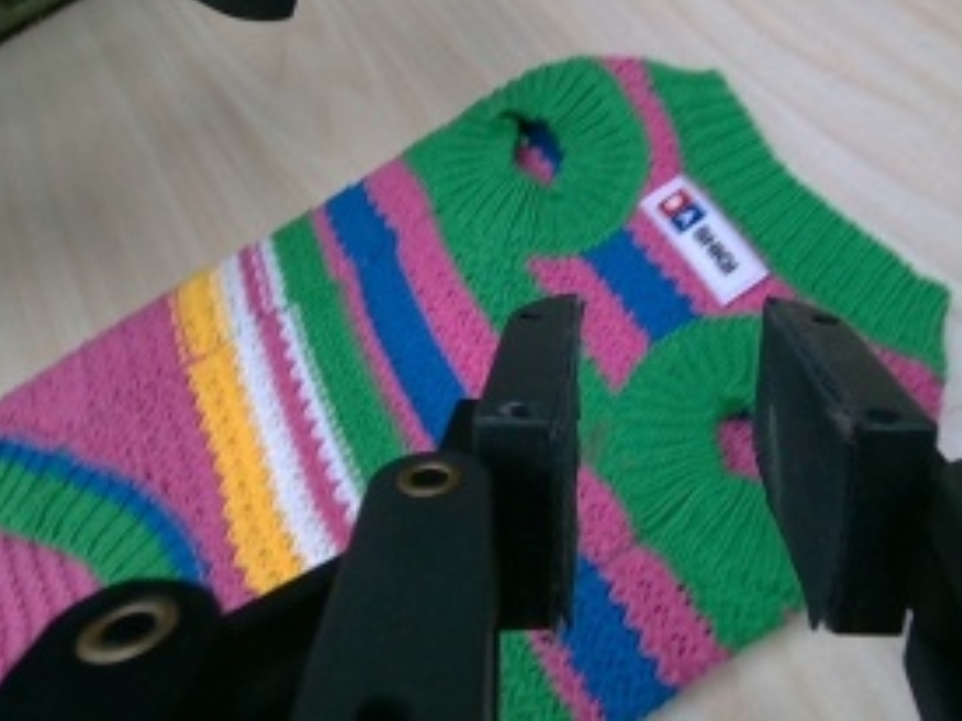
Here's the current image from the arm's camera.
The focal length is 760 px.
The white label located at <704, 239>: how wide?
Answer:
15 mm
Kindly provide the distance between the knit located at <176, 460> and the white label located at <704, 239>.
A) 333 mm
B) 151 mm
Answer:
B) 151 mm
